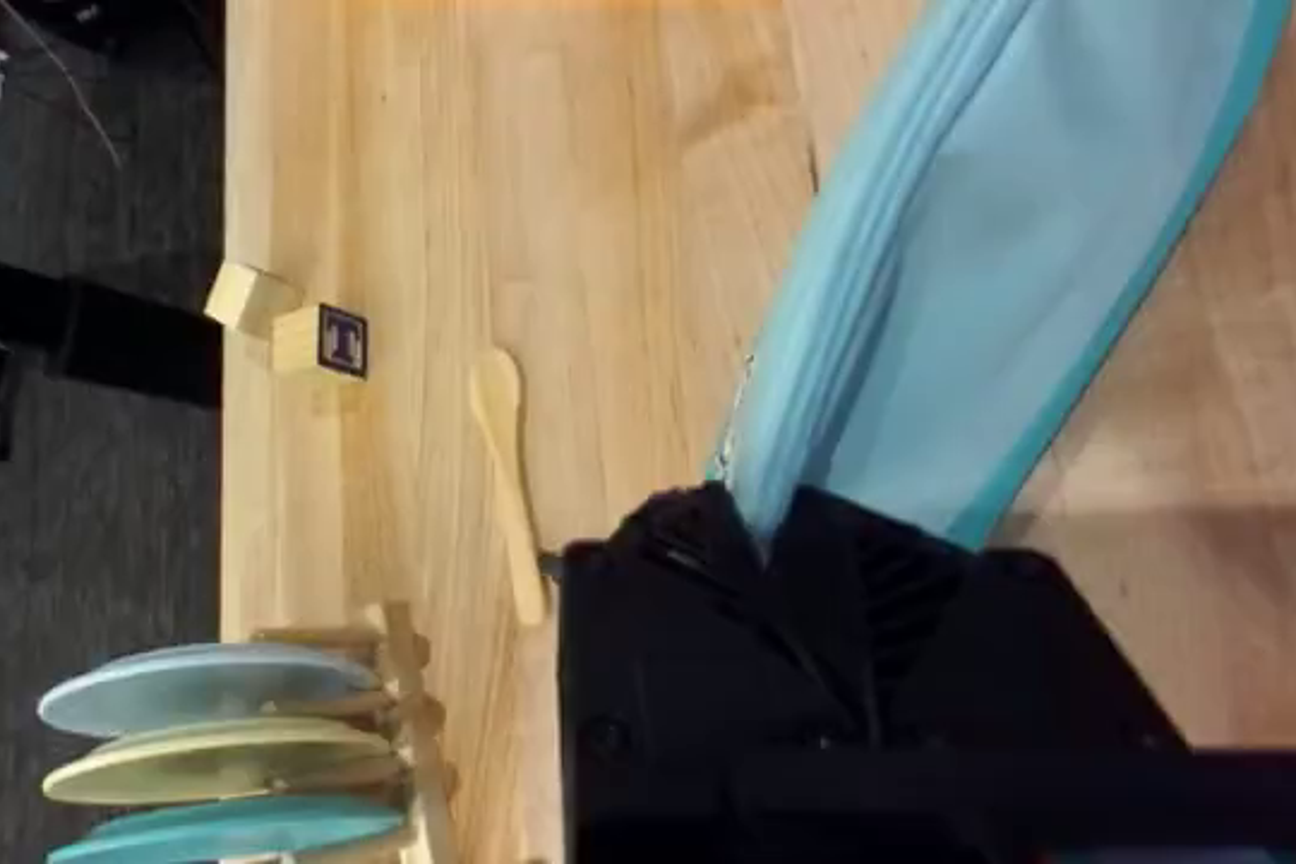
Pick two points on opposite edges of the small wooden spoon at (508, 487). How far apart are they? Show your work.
True size ≈ 11.0 cm
Opposite edges: (490, 349), (527, 625)
Size in the image = √((527 − 490)² + (625 − 349)²) = 278 px
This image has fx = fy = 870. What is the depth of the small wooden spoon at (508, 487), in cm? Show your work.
Depth = focal length × true size / size in the image = 870 × 11.0 / 278 = 34.4 cm
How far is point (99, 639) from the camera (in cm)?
202.7
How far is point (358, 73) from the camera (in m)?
0.437
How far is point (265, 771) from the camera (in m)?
0.283
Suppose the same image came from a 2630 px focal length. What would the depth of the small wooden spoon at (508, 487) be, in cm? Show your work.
Depth = focal length × true size / size in the image = 2630 × 11.0 / 278 = 104.1 cm
